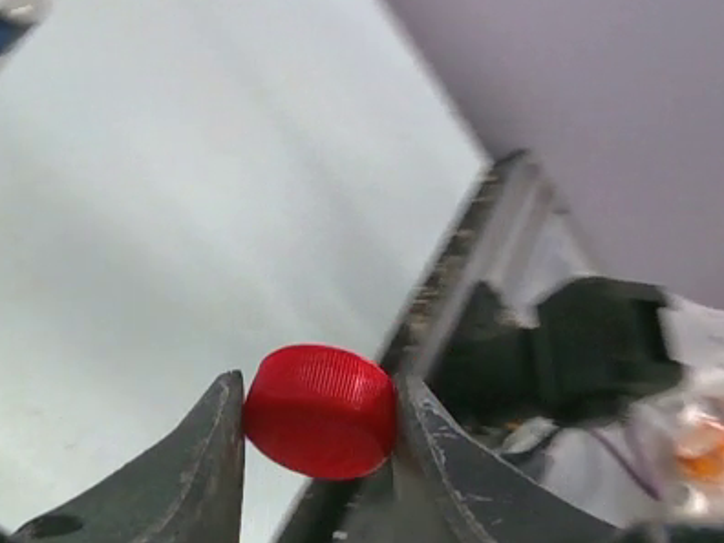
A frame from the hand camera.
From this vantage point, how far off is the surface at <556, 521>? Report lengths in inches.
3.0 in
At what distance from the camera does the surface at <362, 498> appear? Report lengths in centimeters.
41.4 cm
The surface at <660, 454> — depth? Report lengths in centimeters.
74.6 cm
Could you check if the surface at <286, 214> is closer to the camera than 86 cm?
yep
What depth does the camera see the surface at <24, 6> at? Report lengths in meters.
0.219 m
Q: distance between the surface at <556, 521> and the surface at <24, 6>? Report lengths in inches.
8.6 in
